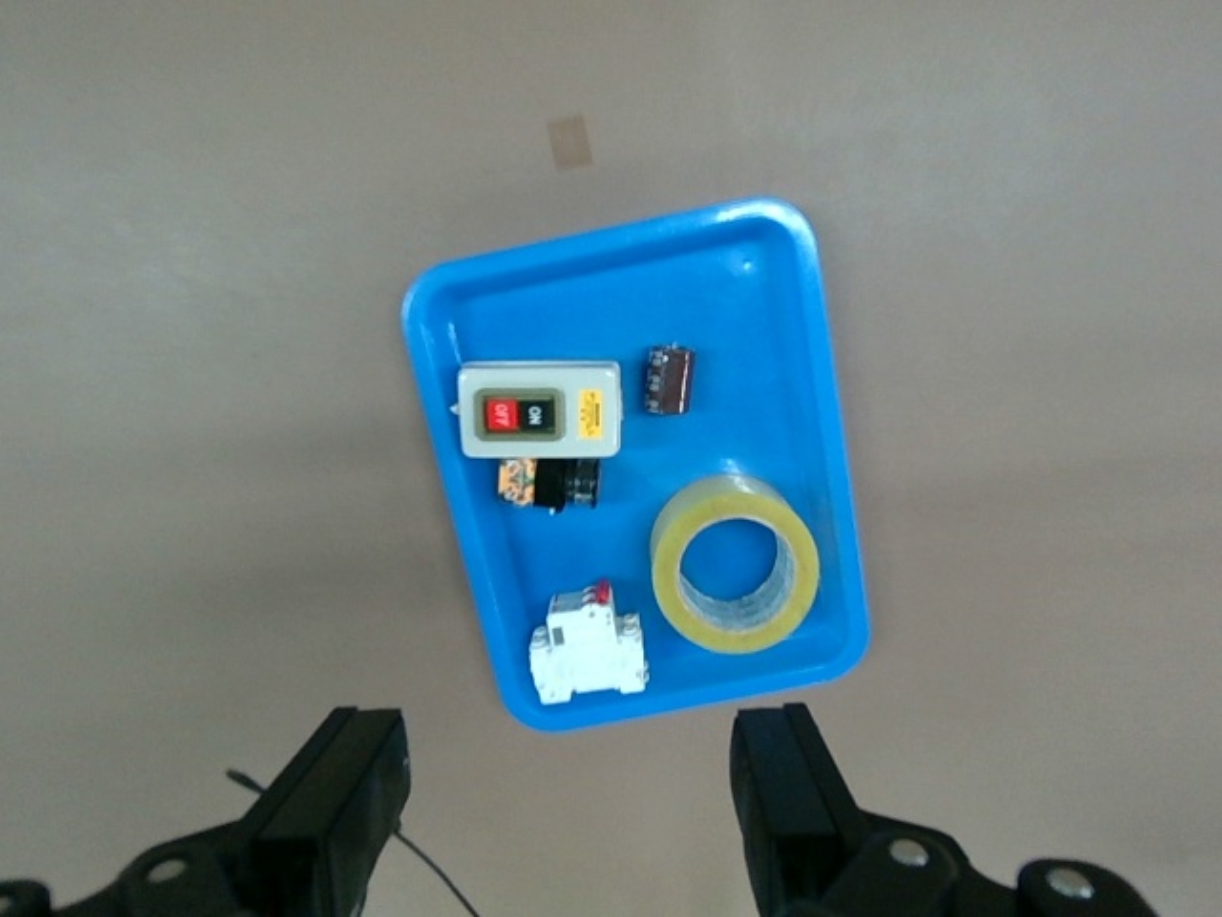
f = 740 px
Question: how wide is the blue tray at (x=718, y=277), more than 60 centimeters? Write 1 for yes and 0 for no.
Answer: 0

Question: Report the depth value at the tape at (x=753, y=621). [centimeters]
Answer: The camera is separated from the tape at (x=753, y=621) by 49.9 centimeters.

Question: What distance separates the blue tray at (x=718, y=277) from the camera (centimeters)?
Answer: From the viewpoint of this photo, the blue tray at (x=718, y=277) is 48.2 centimeters away.

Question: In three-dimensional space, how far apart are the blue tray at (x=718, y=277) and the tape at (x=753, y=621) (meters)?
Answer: A string stretched from the blue tray at (x=718, y=277) to the tape at (x=753, y=621) would measure 0.230 meters.

